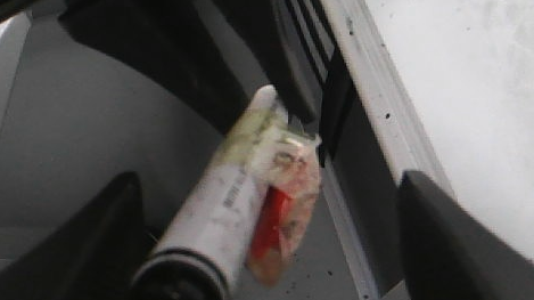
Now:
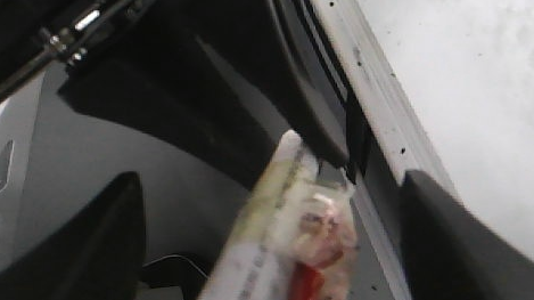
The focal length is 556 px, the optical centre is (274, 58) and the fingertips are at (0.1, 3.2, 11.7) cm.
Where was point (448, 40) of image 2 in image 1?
[439, 14]
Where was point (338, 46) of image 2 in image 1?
[331, 15]
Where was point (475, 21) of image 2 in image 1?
out of view
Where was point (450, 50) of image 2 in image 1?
[440, 24]
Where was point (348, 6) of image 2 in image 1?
out of view
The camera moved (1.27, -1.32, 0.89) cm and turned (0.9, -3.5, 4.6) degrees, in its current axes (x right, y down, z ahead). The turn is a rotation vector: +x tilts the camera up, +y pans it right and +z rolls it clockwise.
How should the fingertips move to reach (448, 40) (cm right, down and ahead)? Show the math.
Match in image 1: (439, 14)
Lens distortion: small
With the camera's turn undone = (439, 14) rotated by (-0.9, 3.5, -4.6) degrees = (473, 7)
Parallax in y = 7 - 40 = -33 px
Pixels from centre = 7 - 58 = -51 px
Depth = (focal length · move down - pixels from centre · move ahead) / parallax = (556 · (-1.32) - (-51) · 0.89) / (-33) = (-733.92 - (-45.39)) / (-33) = -688.53 / (-33) = 20.9 cm
Right of the camera = (x - centre x) · depth / focal length = (448 - 274) · 20.9 / 556 = 6.5 cm
Down from the camera = (y - centre y) · depth / focal length = (40 - 58) · 20.9 / 556 = -0.7 cm
Offset = (right, down, depth) - fingertips = (6.5, -0.7, 20.9) - (0.1, 3.2, 11.7) = (6.4, -3.9, 9.2) cm
Between the fingers? no
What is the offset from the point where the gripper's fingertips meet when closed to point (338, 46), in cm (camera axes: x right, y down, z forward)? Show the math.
Match in image 1: (331, 15)
Lens distortion: small
With the camera's turn undone = (331, 15) rotated by (-0.9, 3.5, -4.6) degrees = (362, 18)
Parallax in y = 18 - 46 = -28 px
Pixels from centre = 18 - 58 = -40 px
Depth = (focal length · move down - pixels from centre · move ahead) / parallax = (556 · (-1.32) - (-40) · 0.89) / (-28) = (-733.92 - (-35.6)) / (-28) = -698.32 / (-28) = 24.9 cm
Right of the camera = (x - centre x) · depth / focal length = (338 - 274) · 24.9 / 556 = 2.9 cm
Down from the camera = (y - centre y) · depth / focal length = (46 - 58) · 24.9 / 556 = -0.5 cm
Offset = (right, down, depth) - fingertips = (2.9, -0.5, 24.9) - (0.1, 3.2, 11.7) = (2.8, -3.7, 13.2) cm
Between the fingers? no
